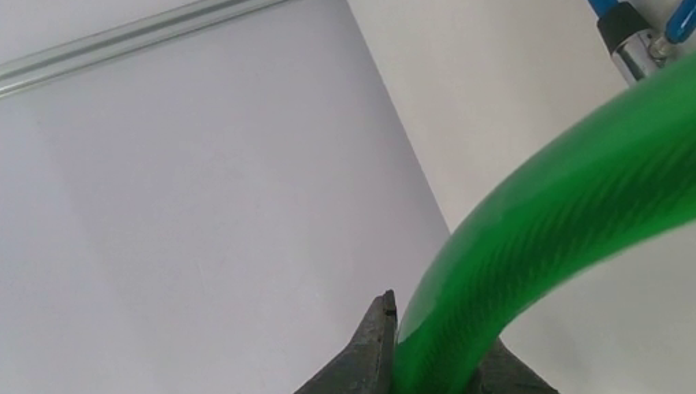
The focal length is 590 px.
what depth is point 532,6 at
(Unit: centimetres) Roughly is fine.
39 centimetres
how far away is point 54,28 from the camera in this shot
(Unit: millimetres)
784 millimetres
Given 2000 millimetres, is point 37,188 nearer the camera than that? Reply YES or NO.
YES
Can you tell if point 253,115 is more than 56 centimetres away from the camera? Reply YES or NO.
YES
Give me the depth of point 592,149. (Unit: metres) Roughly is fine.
0.07 metres
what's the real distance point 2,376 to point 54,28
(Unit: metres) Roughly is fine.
0.44 metres
